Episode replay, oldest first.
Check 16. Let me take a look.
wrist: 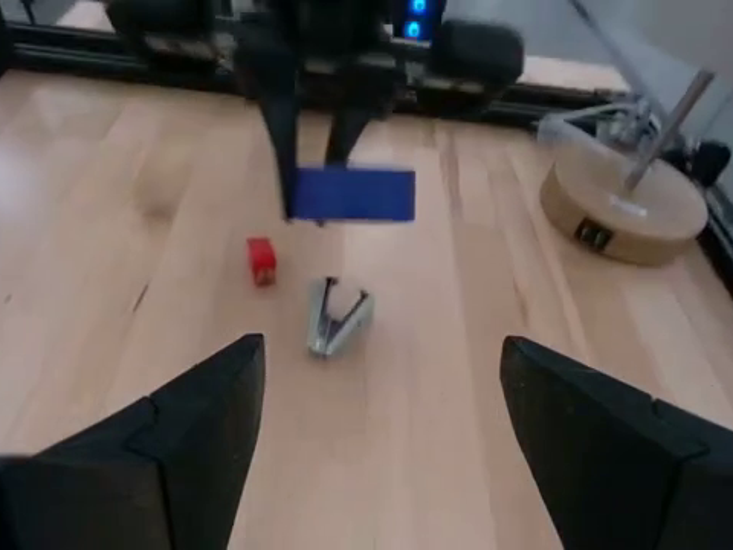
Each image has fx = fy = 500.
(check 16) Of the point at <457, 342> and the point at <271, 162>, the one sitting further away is the point at <271, 162>.
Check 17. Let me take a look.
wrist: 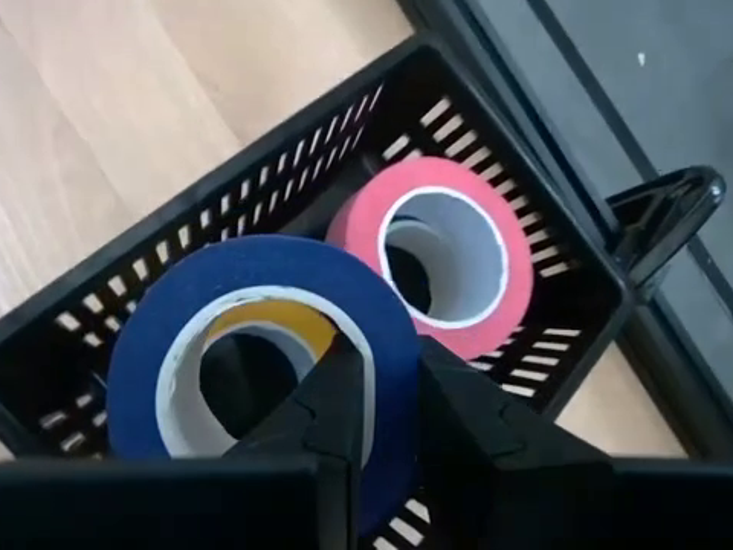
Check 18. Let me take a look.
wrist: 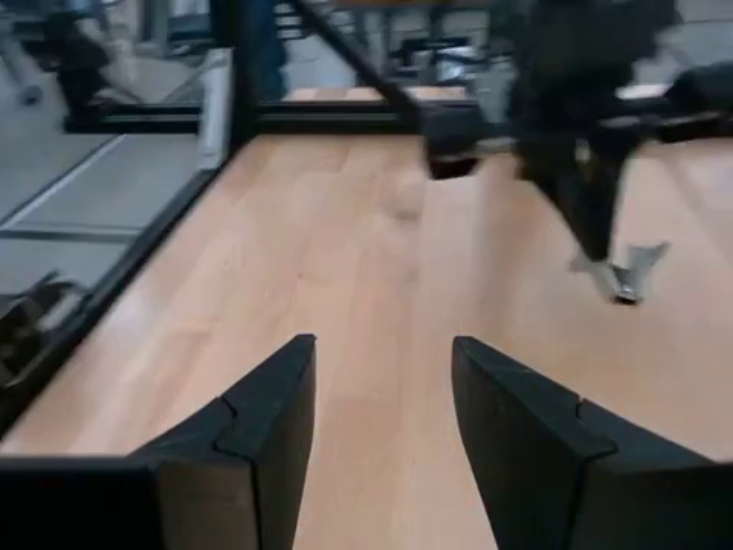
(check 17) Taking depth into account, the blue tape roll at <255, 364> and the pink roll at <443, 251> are 2.8 inches apart.
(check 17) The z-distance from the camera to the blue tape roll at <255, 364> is 6.3 inches.
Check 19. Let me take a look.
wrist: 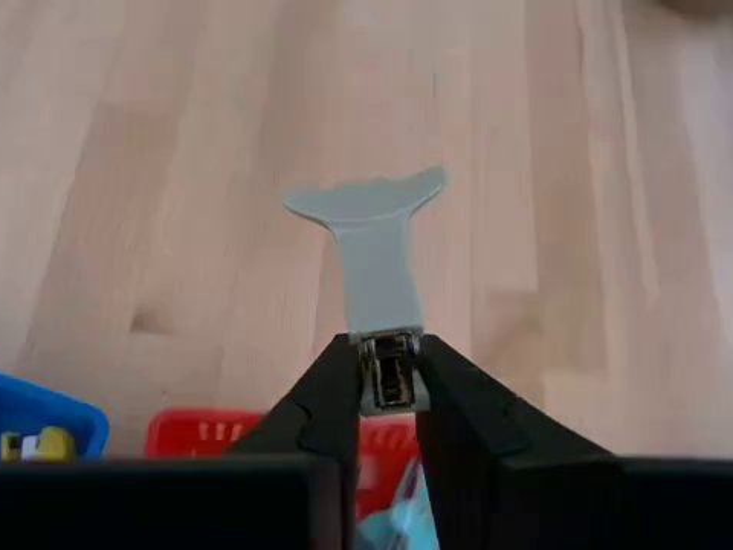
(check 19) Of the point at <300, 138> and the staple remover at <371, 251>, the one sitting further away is the point at <300, 138>.
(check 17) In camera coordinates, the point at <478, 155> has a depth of 6.6 inches.
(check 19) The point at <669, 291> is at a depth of 13.9 inches.
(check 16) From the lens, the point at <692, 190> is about 18.5 inches away.
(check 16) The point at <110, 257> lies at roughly 14.5 inches from the camera.
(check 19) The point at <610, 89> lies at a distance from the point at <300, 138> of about 10.2 inches.
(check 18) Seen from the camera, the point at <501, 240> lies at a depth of 16.8 inches.
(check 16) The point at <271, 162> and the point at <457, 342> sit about 9.6 inches from each other.
